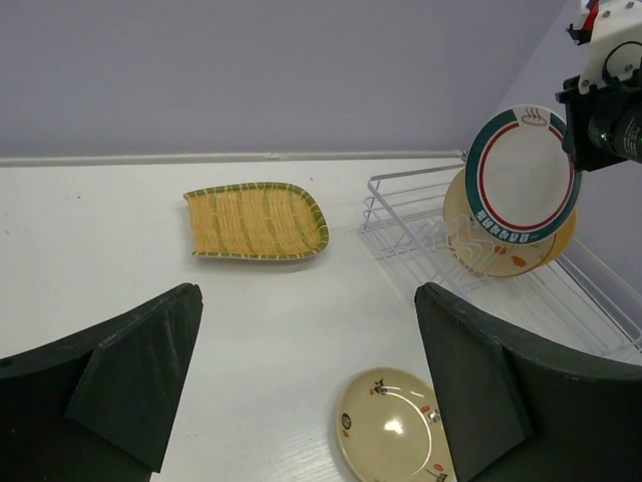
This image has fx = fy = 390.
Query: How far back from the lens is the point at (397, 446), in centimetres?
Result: 45.3 cm
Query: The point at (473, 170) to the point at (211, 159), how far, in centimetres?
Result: 46.1 cm
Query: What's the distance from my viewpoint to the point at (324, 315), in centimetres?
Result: 55.2 cm
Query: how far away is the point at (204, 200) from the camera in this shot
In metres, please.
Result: 0.601 m
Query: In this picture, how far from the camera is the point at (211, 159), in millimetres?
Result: 724 mm
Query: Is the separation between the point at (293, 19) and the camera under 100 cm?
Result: yep
